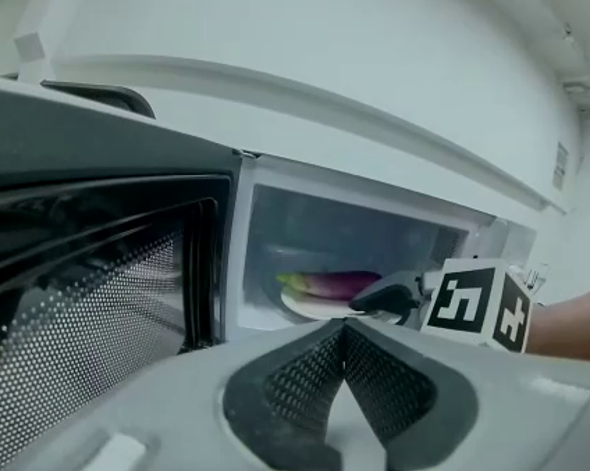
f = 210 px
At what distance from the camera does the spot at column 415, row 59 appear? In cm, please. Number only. 92.6
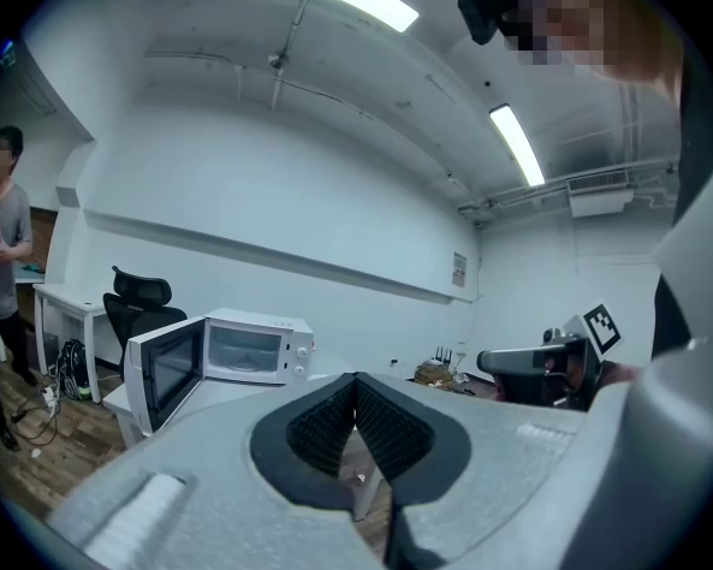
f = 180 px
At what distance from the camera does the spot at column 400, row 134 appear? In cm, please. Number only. 174.3
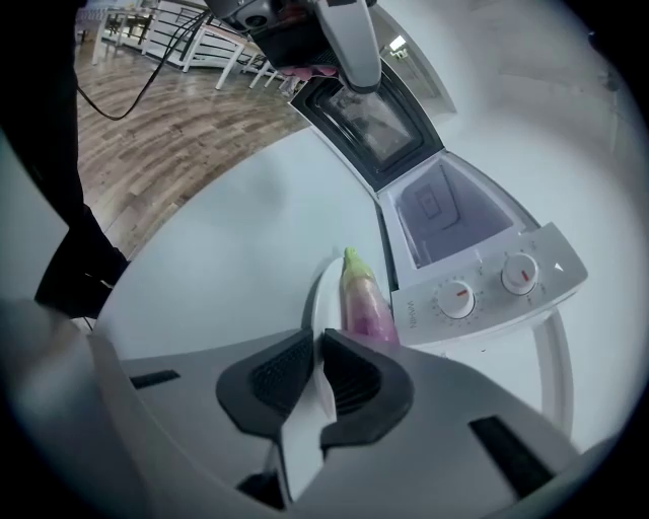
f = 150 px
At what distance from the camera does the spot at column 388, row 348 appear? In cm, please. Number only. 7.1
